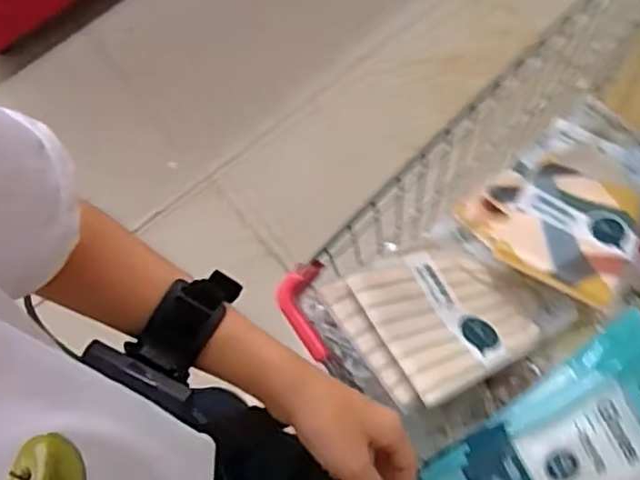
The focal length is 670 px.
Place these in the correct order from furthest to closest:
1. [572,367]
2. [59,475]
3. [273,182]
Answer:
1. [273,182]
2. [572,367]
3. [59,475]

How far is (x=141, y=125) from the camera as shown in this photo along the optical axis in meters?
1.52

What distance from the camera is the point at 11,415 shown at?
0.792 feet

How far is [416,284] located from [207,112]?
3.207 ft

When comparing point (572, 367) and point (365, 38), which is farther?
point (365, 38)

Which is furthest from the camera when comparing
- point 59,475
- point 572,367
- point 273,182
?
point 273,182

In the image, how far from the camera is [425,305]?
68.1 centimetres

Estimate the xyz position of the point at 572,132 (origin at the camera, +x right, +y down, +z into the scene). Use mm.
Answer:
(339, -145, 881)

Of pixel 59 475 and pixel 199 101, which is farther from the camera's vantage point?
pixel 199 101

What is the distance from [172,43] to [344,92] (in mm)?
403

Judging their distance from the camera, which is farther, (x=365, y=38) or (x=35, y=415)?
(x=365, y=38)

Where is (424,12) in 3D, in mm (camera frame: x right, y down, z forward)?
(238, -521, 1520)

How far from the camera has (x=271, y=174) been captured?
4.937 ft

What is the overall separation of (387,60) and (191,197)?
54.9 centimetres

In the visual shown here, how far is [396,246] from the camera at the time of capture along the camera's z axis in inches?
29.57

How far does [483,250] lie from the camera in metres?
0.81

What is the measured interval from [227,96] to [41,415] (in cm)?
135.9

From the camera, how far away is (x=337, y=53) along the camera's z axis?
155.2 centimetres

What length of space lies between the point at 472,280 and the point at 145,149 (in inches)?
38.76

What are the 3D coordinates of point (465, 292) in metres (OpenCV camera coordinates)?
(0.162, 0.058, 0.733)

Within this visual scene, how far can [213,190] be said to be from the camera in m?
1.50

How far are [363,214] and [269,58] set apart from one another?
3.280 ft

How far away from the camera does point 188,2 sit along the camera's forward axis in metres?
1.52
